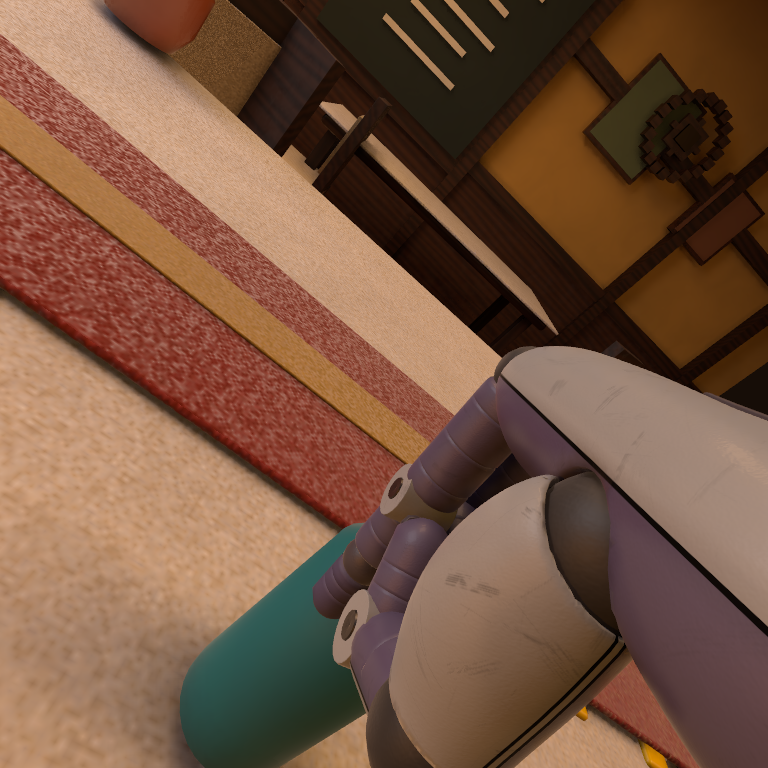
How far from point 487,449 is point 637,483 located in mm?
69

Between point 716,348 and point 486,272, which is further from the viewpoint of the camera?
point 716,348

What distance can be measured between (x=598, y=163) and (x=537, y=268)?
0.814m

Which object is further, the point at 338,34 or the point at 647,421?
the point at 338,34

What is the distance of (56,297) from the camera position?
378 millimetres

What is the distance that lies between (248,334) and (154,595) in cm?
28.5

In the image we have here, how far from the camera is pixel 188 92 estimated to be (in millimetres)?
1014

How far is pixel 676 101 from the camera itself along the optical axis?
332.0cm

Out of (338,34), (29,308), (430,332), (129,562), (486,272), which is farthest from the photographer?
(338,34)

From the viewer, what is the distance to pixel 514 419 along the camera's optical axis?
111 mm

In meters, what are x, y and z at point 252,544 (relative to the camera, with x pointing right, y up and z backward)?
(-0.092, -0.112, -0.365)

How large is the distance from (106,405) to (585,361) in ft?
1.125

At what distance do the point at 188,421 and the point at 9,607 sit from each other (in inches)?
7.09

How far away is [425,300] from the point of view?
120.7 cm

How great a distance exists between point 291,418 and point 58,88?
1.623ft

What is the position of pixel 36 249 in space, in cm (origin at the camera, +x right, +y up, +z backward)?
(-26.5, 10.3, -39.7)

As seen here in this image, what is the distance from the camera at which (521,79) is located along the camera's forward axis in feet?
11.105

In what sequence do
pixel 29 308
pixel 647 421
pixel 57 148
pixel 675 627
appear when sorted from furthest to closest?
pixel 57 148 > pixel 29 308 > pixel 647 421 > pixel 675 627

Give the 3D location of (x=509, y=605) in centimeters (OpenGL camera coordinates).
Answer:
(1.8, -3.3, -7.7)

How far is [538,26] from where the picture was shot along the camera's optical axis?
325.0cm

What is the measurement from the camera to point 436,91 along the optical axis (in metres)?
3.449

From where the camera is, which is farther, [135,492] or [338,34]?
[338,34]

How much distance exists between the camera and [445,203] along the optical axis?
12.509 feet
